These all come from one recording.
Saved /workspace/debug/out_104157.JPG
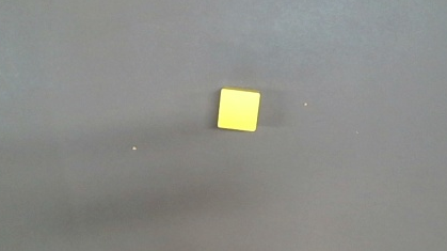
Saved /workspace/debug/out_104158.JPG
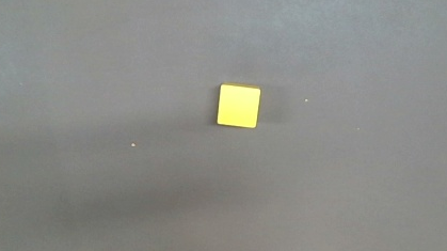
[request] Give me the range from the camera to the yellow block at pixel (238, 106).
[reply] 51.5 centimetres from the camera.
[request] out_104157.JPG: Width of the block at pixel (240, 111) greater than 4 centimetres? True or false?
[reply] True.
